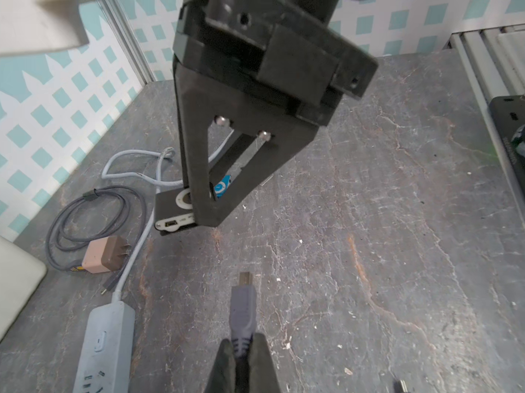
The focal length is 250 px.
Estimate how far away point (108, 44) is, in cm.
62.1
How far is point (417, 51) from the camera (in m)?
0.513
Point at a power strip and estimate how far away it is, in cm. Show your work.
Location: (100, 388)
Endpoints: (78, 368), (129, 373)
Size in pixels = √((129 - 78)² + (373 - 368)²) = 51 px
Actual size ≈ 5.0 cm
Depth = focal length × actual size / size in pixels = 250 × 5.0 / 51 = 24.5 cm
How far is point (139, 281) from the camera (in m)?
0.324
